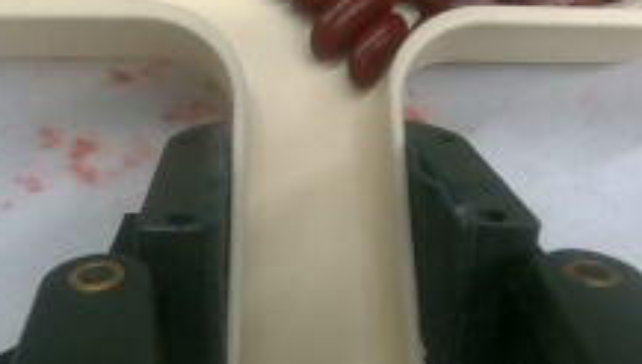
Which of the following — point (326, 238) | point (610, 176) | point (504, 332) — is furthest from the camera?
point (610, 176)

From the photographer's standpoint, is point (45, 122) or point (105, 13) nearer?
point (105, 13)

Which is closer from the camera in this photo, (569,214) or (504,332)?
(504,332)

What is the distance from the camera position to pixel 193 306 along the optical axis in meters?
0.075

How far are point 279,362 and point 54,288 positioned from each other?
40mm

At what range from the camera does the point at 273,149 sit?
0.107 meters

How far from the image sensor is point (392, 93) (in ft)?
0.334

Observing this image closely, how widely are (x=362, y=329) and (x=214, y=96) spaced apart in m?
0.047

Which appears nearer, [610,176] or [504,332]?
[504,332]

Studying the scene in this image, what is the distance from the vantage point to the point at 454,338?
7.9cm

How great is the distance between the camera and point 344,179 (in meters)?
0.106

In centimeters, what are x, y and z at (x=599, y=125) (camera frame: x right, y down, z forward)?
(5.2, -1.0, 12.5)

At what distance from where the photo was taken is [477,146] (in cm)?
12.2

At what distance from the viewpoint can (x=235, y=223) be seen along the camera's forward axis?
9.3cm

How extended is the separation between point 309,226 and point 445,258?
1.10 inches

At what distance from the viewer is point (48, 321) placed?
6.3cm

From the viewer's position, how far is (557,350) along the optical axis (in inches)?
2.62

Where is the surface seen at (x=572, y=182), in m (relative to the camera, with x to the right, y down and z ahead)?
(0.046, 0.000, 0.122)

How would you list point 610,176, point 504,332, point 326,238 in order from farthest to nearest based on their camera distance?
1. point 610,176
2. point 326,238
3. point 504,332

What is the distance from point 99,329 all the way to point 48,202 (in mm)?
58

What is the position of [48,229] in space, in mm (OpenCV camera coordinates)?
(-49, 8, 112)

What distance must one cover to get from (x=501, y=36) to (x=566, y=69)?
0.029 m
